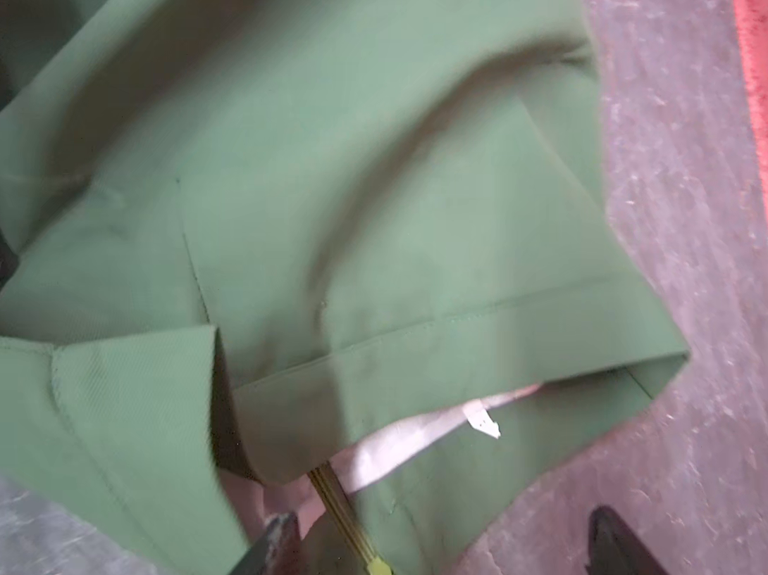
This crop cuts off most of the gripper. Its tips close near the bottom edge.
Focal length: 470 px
Identify whether the yellow zipper at [356, 533] is left or right of the gripper in the image. Answer in a sentence.
With the gripper as reference, the yellow zipper at [356, 533] sits to the left.

Teleop check — nudging the hand 4.8 centimetres forward, would it still be short of the yellow zipper at [356, 533]? (yes/no)
Yes

